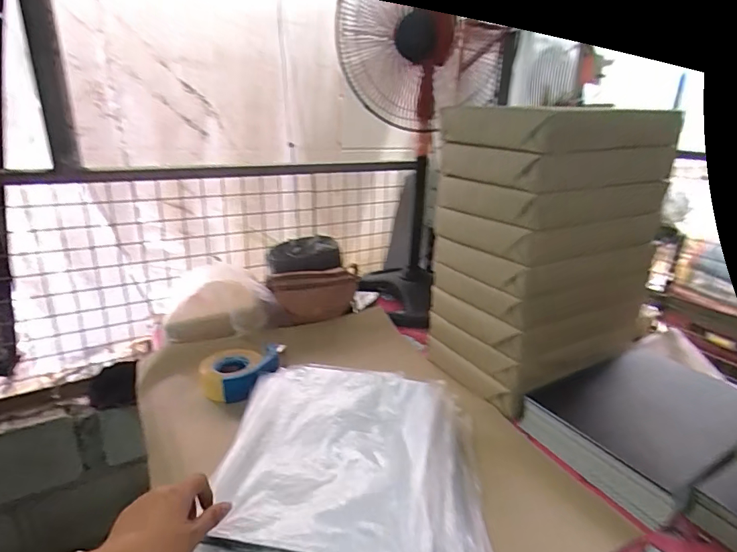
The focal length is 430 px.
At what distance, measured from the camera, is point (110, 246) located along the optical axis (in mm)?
1140

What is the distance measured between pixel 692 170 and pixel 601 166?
111.9cm

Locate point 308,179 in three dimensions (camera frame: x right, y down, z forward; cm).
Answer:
(-18.2, -29.3, 131.6)

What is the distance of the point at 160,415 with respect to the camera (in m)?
0.85

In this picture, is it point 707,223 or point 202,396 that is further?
point 707,223

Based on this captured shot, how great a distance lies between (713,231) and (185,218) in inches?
73.61

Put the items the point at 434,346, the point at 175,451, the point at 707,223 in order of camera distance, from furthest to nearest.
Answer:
the point at 707,223 → the point at 434,346 → the point at 175,451

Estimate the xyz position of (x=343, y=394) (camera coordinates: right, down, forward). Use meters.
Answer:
(-0.044, 0.210, 0.767)

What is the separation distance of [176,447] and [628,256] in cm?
95.8

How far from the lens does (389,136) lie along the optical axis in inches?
105.33

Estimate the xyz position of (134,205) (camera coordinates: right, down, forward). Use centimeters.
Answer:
(-59.0, -17.8, 109.4)

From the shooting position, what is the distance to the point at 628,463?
661 millimetres

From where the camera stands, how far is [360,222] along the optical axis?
4.821 ft

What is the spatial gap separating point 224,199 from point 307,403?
69.2 centimetres

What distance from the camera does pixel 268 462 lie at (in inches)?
24.33

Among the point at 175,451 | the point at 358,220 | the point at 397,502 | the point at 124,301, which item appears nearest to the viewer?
the point at 397,502

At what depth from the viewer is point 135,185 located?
1.08 meters

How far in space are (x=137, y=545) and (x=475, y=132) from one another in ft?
2.50

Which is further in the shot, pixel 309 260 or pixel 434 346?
pixel 309 260

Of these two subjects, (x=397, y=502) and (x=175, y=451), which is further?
(x=175, y=451)

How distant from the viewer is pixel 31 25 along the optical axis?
0.81 m

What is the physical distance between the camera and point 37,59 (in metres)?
0.85

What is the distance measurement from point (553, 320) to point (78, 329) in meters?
1.13
